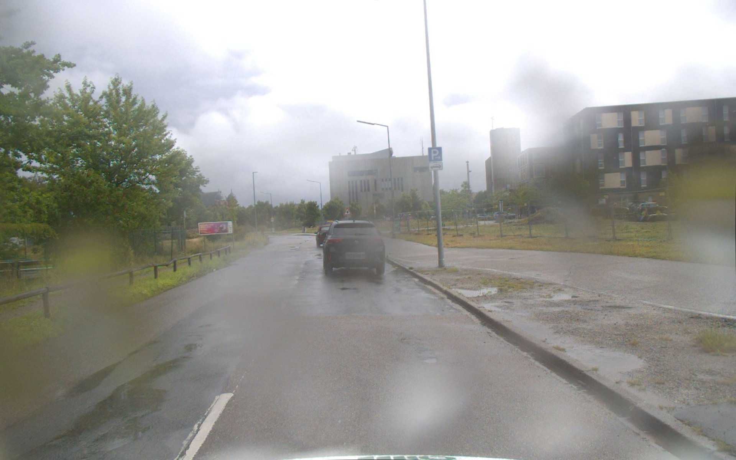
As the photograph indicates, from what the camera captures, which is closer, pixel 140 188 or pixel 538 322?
pixel 538 322

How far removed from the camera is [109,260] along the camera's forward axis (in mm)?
21922

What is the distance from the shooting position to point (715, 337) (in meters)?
6.48

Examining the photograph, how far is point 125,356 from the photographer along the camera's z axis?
7.22 metres

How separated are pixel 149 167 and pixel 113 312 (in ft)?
80.5

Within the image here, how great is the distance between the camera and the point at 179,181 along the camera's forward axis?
42775 mm

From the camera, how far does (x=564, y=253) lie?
18322 mm

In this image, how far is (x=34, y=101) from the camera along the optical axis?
16805mm

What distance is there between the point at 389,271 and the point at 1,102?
11.3m

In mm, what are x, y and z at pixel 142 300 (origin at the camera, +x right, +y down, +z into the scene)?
(-5040, 1542, 13445)

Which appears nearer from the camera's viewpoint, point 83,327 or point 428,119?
point 83,327

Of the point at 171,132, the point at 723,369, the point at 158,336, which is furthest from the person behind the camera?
the point at 171,132

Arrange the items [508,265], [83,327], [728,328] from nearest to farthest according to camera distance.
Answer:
1. [728,328]
2. [83,327]
3. [508,265]

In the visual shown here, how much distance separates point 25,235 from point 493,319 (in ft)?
42.1

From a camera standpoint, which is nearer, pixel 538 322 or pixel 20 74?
pixel 538 322

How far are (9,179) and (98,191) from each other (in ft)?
13.9

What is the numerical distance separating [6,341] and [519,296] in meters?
8.09

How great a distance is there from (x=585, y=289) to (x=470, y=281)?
3193 mm

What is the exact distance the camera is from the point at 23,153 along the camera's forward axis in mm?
20263

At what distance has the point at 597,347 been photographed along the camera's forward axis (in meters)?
6.92

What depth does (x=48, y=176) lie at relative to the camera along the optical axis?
30974 mm

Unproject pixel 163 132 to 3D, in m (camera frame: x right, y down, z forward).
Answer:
(-11.94, -5.06, 34.99)

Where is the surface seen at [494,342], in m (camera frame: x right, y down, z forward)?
(1.51, 1.39, 7.77)
